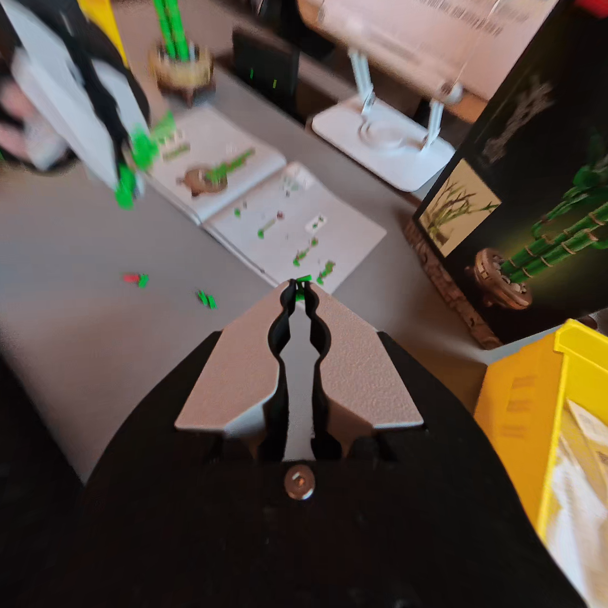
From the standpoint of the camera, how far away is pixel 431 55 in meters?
0.28

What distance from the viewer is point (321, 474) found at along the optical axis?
51mm

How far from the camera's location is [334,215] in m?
0.37

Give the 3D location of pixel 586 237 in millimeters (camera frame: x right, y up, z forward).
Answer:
(211, 49, 191)

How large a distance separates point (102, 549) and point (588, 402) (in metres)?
0.38

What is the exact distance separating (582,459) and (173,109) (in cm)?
67.9

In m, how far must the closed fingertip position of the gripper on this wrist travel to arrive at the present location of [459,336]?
0.25

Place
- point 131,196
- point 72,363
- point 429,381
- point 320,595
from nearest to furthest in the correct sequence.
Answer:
point 320,595, point 429,381, point 131,196, point 72,363

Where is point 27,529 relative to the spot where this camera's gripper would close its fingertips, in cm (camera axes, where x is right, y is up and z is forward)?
(-19.7, -17.5, 3.0)

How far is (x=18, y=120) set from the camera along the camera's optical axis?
15.3cm

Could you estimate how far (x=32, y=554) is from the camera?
0.18 m

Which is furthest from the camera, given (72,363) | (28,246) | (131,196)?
(28,246)

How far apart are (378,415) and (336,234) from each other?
12.42 inches

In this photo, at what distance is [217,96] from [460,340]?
562 millimetres

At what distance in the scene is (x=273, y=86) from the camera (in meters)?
0.48

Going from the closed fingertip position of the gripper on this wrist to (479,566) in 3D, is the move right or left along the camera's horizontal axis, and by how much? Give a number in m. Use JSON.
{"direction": "right", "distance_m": 0.029}

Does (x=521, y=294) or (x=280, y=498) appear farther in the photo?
(x=521, y=294)

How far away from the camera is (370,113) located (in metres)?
0.47

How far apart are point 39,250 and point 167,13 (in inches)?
14.76

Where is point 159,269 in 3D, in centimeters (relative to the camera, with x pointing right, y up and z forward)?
(-17.3, 4.1, 30.5)

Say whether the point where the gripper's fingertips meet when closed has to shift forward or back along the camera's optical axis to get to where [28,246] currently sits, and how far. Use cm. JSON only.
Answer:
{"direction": "forward", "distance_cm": 14.6}

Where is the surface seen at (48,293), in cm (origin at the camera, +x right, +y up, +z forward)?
(-27.9, 1.1, 27.8)

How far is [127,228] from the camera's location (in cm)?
32.4

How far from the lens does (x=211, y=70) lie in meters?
0.42

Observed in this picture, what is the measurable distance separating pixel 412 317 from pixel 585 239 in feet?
0.52

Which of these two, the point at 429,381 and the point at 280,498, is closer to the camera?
the point at 280,498
